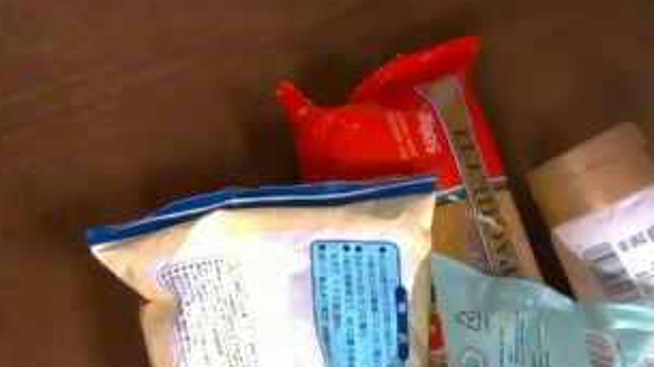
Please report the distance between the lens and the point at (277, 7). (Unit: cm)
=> approximately 34.9 centimeters
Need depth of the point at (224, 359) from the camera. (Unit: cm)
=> approximately 25.9 centimeters
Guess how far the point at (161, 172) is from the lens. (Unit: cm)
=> approximately 32.2 centimeters
